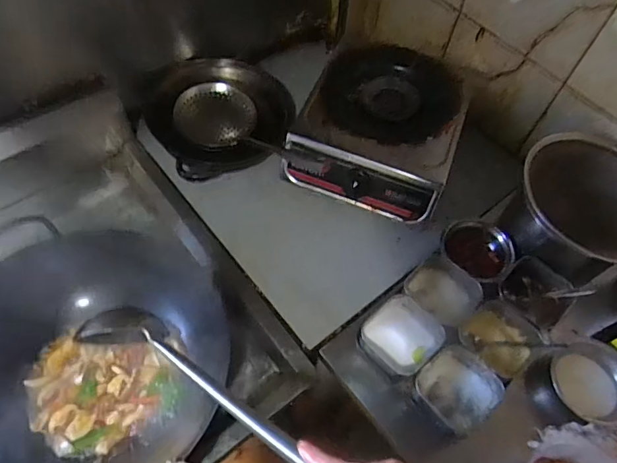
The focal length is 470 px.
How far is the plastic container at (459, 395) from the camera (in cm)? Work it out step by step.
Opposite edges: (430, 360), (488, 417)
Real size ≈ 11.7 cm
Apparent size = √((488 - 430)² + (417 - 360)²) = 81 px
Depth = focal length · real size / apparent size = 470 · 11.7 / 81 = 67.9 cm
